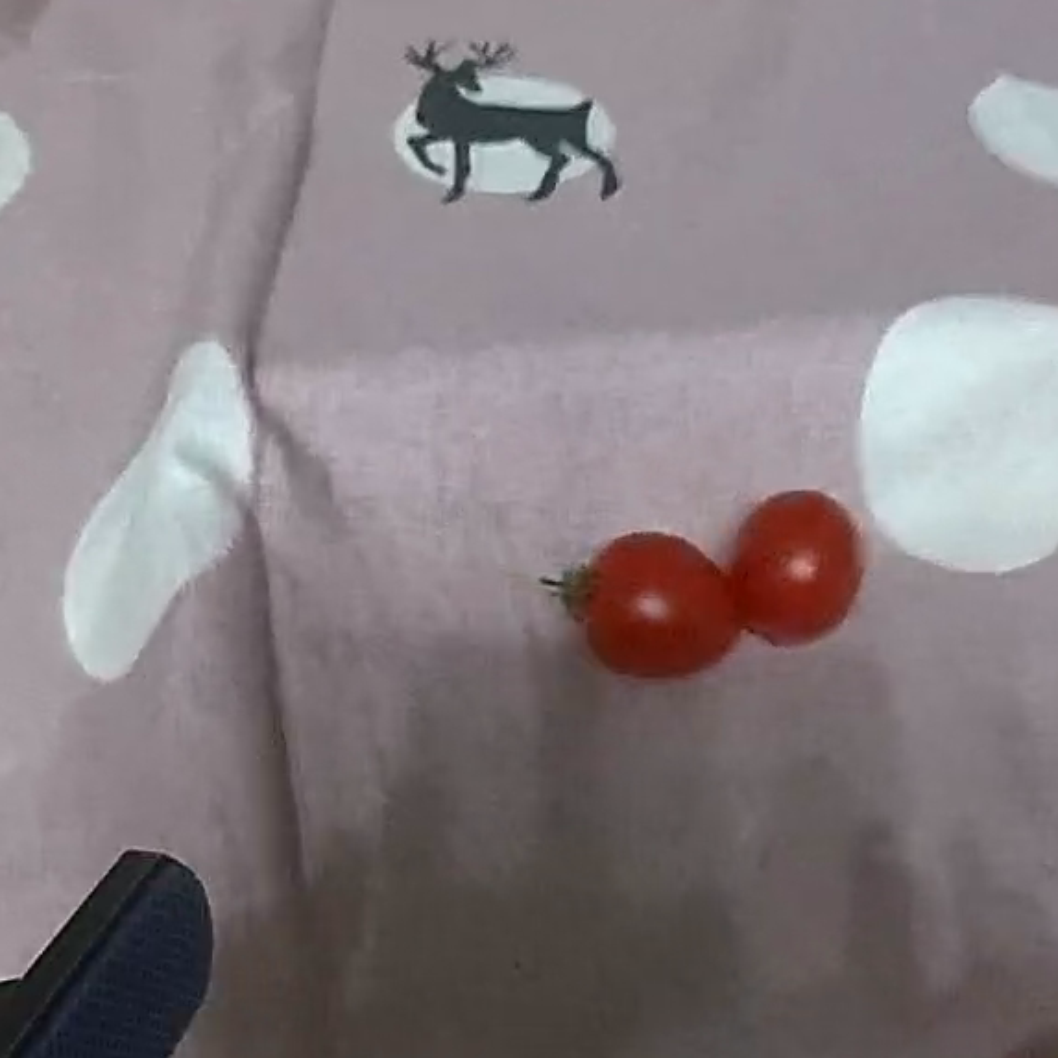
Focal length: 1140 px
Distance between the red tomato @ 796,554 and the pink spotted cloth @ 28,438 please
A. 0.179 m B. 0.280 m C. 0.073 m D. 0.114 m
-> A.
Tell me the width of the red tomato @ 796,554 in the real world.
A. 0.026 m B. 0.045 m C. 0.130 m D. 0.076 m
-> A.
